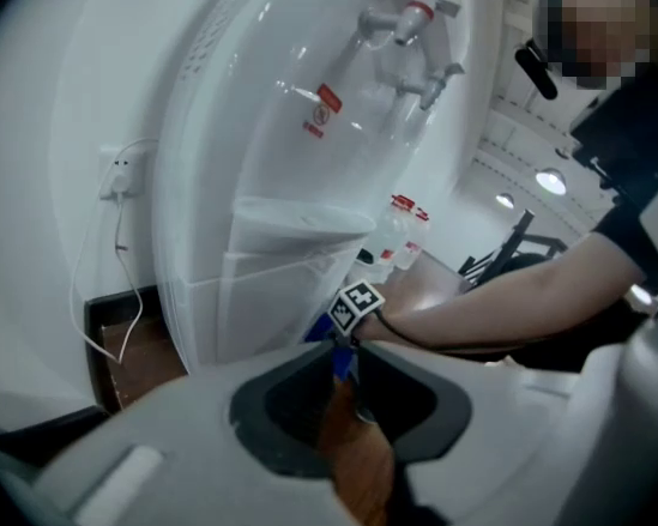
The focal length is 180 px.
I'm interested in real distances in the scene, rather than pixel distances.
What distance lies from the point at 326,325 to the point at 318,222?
0.297m

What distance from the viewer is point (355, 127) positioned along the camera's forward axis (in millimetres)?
171

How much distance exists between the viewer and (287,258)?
181 mm

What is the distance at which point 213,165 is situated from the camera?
0.280 feet

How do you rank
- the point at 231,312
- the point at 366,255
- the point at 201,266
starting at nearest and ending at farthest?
the point at 201,266, the point at 231,312, the point at 366,255

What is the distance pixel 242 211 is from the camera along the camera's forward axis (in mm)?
117

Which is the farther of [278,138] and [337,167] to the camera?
[337,167]

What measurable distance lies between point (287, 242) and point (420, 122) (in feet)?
0.923

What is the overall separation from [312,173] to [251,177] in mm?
67

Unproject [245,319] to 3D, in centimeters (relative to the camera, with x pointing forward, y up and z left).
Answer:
(19.1, -6.4, 9.4)

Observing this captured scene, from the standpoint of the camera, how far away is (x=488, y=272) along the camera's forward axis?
186.1 cm

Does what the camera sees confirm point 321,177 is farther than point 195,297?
Yes

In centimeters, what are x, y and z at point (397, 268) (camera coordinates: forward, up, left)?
(141.0, -5.1, -55.4)

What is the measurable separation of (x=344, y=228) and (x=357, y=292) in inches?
6.91

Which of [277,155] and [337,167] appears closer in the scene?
[277,155]

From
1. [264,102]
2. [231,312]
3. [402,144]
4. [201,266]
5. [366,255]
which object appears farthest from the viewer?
[366,255]

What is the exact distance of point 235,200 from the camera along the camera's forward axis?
0.358ft

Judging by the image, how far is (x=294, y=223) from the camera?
0.457 feet

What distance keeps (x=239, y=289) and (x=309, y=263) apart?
0.308 ft

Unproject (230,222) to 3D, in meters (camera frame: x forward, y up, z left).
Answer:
(0.113, 0.027, 0.067)

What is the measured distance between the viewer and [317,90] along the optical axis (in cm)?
11.3

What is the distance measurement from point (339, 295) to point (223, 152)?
28.7 cm

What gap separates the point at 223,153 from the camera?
85 millimetres
